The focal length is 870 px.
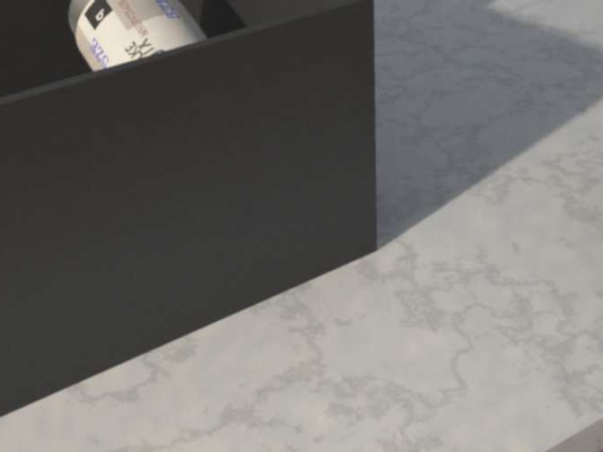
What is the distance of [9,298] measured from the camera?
43.2 centimetres

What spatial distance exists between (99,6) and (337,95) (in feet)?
0.559

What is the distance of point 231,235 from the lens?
493mm

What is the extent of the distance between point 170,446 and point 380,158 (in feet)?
1.019

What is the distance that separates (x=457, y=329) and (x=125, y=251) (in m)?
0.192

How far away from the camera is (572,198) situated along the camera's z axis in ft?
1.988

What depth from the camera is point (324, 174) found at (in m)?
0.512

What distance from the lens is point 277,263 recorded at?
523mm

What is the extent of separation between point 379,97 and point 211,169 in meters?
0.327

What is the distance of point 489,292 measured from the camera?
525mm

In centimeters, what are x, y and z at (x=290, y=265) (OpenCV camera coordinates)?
(-0.7, 2.4, 52.9)

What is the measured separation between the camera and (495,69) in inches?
31.21

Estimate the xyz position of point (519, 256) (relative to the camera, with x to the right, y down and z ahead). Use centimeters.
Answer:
(13.8, 2.0, 55.3)

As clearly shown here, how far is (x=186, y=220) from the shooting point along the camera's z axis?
1.544 feet

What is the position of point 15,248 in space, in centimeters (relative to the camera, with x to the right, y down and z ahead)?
(-13.9, 1.1, 42.1)

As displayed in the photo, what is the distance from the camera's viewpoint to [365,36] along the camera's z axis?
1.583ft
